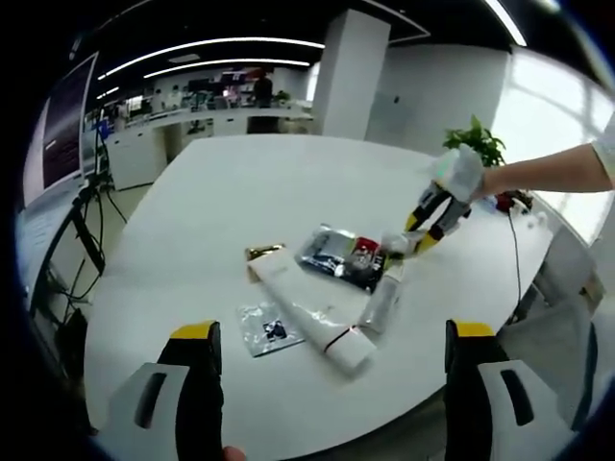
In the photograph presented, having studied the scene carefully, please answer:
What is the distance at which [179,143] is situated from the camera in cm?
221.8

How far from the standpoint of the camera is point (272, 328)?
0.669 feet

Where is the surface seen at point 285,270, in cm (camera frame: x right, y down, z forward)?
(-5.3, 4.3, 25.5)

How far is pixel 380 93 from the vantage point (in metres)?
2.80

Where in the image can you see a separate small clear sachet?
(269, 329)

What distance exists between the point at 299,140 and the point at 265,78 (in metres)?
3.59

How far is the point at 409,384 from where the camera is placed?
16.8 cm

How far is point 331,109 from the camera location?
2345 mm

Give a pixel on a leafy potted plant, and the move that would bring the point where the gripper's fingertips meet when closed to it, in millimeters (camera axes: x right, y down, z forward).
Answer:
[476, 144], offset (758, -518, 621)

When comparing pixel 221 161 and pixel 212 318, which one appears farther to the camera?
pixel 221 161

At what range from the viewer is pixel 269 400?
0.14 metres

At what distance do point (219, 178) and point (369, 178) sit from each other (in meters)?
0.45

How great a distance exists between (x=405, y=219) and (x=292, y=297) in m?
0.34

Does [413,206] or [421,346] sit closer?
[421,346]

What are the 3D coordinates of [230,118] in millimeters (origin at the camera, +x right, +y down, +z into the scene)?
(-1049, -1282, 1753)

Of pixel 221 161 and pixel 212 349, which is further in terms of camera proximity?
pixel 221 161

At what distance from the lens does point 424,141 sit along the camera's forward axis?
2376mm

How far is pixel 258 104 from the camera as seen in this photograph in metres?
2.87

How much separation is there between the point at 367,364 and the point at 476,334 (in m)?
0.15
